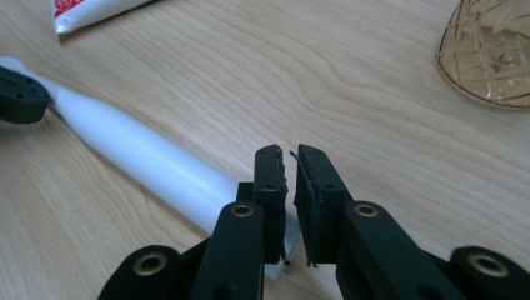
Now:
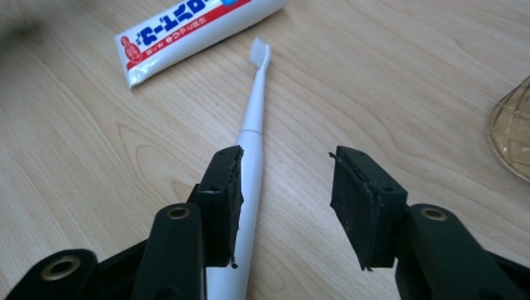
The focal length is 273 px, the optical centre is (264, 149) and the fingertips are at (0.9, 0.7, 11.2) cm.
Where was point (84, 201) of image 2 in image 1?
out of view
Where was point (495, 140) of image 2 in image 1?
[446, 70]
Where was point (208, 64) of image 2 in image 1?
[145, 17]
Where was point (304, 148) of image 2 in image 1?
[238, 84]
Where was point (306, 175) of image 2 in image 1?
[238, 109]
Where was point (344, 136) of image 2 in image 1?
[282, 72]
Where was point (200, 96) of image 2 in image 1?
[133, 45]
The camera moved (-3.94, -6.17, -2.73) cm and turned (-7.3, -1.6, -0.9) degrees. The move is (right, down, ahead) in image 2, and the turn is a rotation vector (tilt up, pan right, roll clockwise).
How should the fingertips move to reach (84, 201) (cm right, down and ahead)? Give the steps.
Match in image 1: out of view, so can't triangulate
Depth by eye ≈ 19.3 cm
Right of the camera ≈ -12.9 cm
Down from the camera ≈ 3.7 cm
From the fingertips = (right, down, depth) - fingertips = (-12.9, 3.7, 19.3) - (0.9, 0.7, 11.2) = (-13.8, 3.0, 8.1) cm
Between the fingers? no
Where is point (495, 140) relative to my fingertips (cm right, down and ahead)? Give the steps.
Match in image 1: (446, 70)
Lens distortion: small
Corrected for the turn = (446, 70) rotated by (7.3, 1.6, 0.9) degrees = (468, 32)
Disparity in y = 32 - 140 = -108 px
Pixels from centre = 32 - 149 = -117 px
Depth = (focal length × move down - pixels from centre × move ahead) / disparity = (273 × (-6.17) - (-117) × (-2.73)) / (-108) = (-1684.41 - 319.41) / (-108) = -2003.82 / (-108) = 18.6 cm
Right of the camera ≈ 16.0 cm
Down from the camera ≈ -0.6 cm
From the fingertips = (right, down, depth) - fingertips = (16.0, -0.6, 18.6) - (0.9, 0.7, 11.2) = (15.1, -1.3, 7.4) cm
Between the fingers? no
